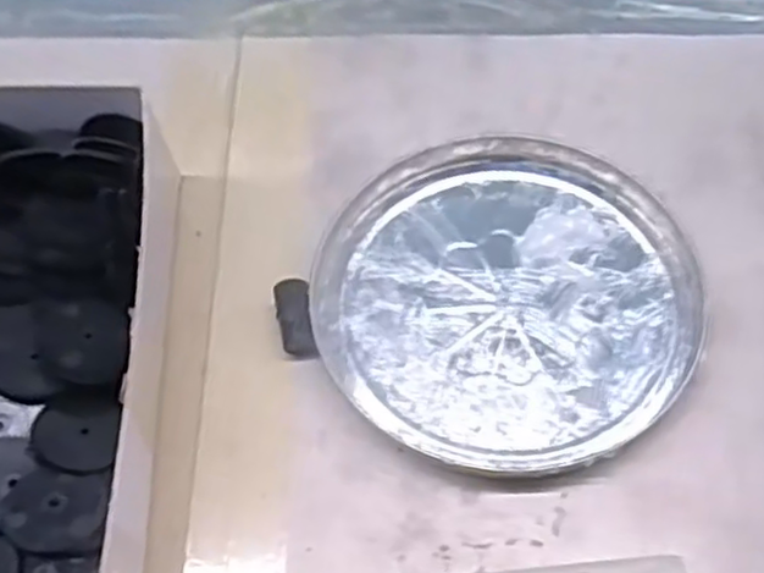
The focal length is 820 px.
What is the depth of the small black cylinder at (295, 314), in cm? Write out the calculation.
Edges: (289, 277), (299, 360)
Real size ≈ 2.7 cm
Size in the image = √((299 - 289)² + (360 - 277)²) = 84 px
Depth = focal length × real size / size in the image = 820 × 2.7 / 84 = 26.4 cm
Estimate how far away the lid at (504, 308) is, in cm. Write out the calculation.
Edges: (306, 306), (704, 306)
Real size ≈ 13.5 cm
Size in the image = 704 - 306 = 398 px
Depth = focal length × real size / size in the image = 820 × 13.5 / 398 = 27.8 cm
